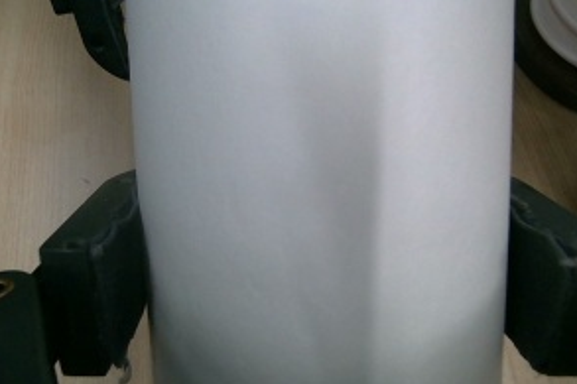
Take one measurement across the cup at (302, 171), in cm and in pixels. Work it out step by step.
True span ≈ 6.3 cm
Edge pixels: (136, 171), (509, 171)
Span in the image = 509 − 136 = 373 px
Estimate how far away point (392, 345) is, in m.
0.06
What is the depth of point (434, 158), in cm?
6.1
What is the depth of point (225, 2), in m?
0.06
